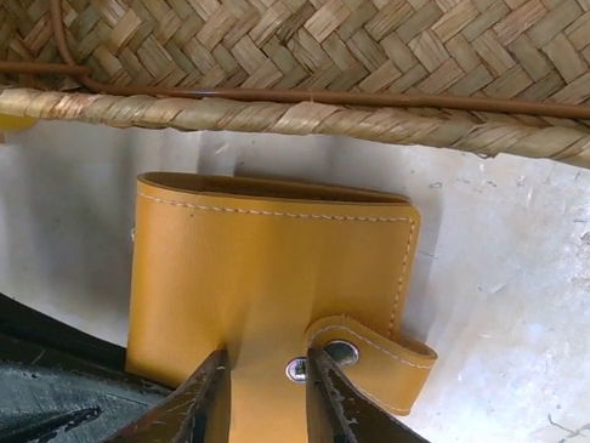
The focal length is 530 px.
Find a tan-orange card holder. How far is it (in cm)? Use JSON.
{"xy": [273, 259], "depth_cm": 13.6}
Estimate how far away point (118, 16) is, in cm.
14.9
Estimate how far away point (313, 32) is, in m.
0.136
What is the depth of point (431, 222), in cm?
14.6
